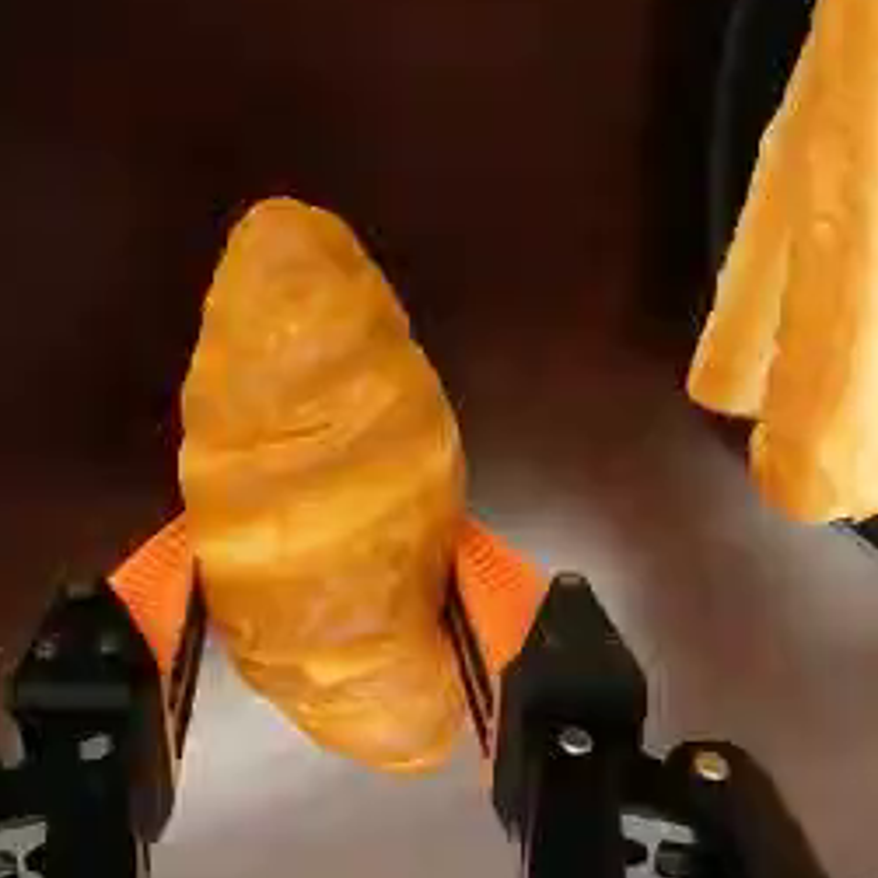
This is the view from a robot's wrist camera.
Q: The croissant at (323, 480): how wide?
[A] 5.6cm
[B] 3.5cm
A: A
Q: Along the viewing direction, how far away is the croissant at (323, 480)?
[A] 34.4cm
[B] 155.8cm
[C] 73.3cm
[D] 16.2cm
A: D
